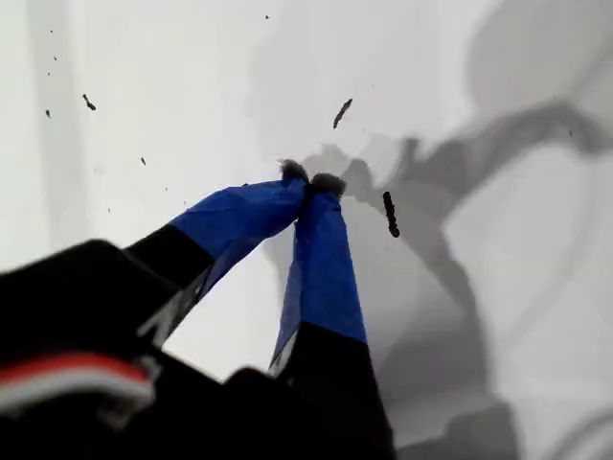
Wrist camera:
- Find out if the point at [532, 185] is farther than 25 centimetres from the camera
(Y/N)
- N
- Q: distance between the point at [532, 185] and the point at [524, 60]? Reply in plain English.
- In the real scene, the point at [532, 185] and the point at [524, 60] are separated by 3.5 centimetres, point to point.
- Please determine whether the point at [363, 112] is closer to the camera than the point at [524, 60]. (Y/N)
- N
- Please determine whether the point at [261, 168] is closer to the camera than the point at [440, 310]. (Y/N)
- N
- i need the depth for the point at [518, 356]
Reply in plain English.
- The point at [518, 356] has a depth from the camera of 15.1 centimetres.
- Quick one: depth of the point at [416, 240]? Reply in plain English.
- From the lens, the point at [416, 240] is about 16.2 centimetres away.
